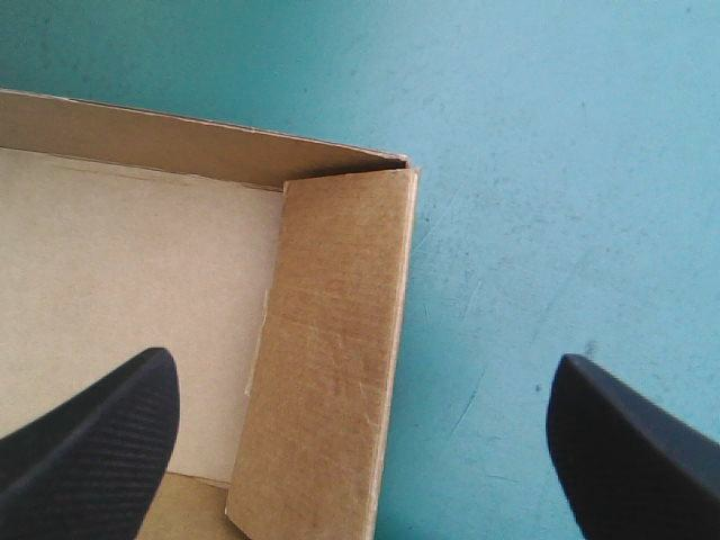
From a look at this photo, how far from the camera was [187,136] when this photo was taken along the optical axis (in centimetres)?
25.4

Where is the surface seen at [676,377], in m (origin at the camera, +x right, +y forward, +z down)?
(0.181, 0.319, 0.076)

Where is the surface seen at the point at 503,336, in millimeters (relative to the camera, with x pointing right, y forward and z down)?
(85, 327, 55)

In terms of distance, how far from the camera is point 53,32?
1.178 ft

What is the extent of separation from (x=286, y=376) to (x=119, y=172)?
0.559ft

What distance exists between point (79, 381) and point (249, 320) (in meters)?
0.11

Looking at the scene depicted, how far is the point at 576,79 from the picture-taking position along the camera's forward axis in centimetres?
34.2

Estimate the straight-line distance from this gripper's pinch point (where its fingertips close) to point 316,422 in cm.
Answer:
13.6

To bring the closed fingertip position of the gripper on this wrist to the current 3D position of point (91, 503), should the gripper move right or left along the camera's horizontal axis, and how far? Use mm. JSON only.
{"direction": "left", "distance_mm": 43}

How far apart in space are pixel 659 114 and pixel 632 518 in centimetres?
30.7

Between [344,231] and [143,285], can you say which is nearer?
[344,231]

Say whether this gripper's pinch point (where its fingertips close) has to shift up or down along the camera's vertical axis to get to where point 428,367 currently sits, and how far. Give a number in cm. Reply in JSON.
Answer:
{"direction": "down", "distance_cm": 4.1}

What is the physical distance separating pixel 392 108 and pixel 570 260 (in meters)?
0.14

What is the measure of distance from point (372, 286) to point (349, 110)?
150 millimetres

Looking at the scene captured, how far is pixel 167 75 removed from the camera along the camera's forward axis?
1.161 ft

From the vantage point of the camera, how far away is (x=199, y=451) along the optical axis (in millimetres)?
326

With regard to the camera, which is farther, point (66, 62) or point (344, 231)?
point (66, 62)

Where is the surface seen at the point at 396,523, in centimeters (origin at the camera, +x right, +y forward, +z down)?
(2.2, 31.8, 15.9)

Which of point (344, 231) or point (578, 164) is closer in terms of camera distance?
point (344, 231)

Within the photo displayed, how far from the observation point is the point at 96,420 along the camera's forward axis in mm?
88

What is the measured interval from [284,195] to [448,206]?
100 mm

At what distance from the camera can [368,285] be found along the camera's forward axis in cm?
23.9

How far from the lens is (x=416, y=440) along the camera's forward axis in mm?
323

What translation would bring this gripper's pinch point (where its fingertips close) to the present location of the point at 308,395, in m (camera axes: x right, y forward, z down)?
(-0.024, 0.135, 0.038)

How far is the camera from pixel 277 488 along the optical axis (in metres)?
0.26
